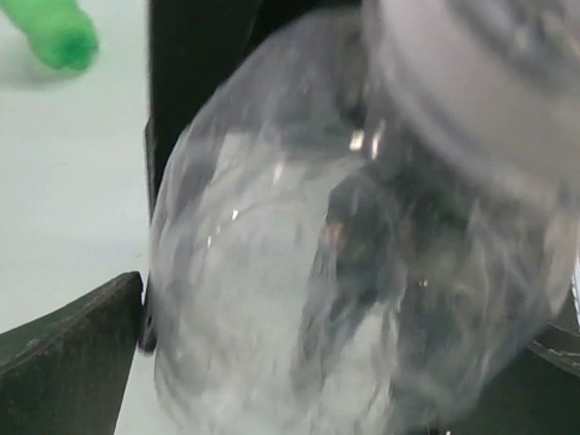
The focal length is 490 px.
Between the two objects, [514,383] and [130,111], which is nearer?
[514,383]

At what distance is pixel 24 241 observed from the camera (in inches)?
16.51

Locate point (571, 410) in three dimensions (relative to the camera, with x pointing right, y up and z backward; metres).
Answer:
(0.043, -0.029, -0.072)

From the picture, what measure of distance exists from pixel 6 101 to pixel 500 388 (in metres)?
0.508

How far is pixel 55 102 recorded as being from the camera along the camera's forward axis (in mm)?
467

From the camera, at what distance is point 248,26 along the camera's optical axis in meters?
0.098

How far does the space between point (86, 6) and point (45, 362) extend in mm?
514

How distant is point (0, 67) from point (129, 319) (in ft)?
1.512

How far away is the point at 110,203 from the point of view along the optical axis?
16.91 inches

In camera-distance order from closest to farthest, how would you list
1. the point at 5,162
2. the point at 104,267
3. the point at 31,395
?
the point at 31,395 → the point at 104,267 → the point at 5,162

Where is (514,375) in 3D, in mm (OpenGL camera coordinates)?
(43, -30, -92)

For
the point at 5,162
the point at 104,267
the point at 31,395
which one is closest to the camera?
the point at 31,395

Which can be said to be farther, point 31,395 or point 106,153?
point 106,153

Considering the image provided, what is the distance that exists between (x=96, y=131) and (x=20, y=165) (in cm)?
7.4

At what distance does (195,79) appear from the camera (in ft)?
0.356

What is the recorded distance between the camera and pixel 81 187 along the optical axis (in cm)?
43.6

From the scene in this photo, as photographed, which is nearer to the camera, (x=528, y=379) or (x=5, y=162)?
(x=528, y=379)

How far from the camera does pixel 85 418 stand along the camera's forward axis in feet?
0.342

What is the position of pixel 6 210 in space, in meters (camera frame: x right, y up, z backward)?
(-0.251, 0.007, -0.429)

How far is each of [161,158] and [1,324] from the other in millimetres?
355

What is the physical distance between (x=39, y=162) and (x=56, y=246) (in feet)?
0.279

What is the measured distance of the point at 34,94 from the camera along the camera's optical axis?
1.547 feet

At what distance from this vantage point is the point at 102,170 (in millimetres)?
442
